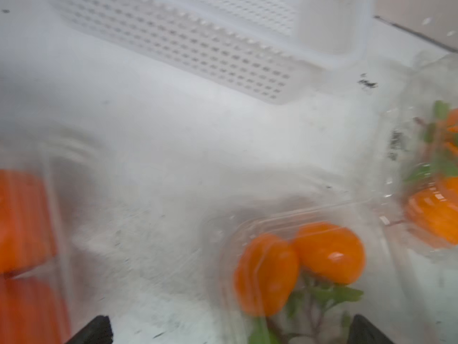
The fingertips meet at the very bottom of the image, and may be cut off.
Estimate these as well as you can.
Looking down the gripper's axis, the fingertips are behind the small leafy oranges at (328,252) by 9.3 cm.
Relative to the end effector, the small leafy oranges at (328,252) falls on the right.
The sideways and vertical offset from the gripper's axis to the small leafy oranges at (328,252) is 8.1 cm to the right and 4.2 cm down.
